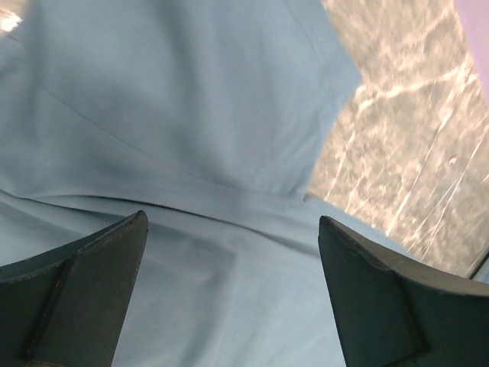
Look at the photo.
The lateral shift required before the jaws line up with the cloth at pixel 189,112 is 3.2 centimeters to the left.
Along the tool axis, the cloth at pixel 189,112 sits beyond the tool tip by 8.4 centimeters.
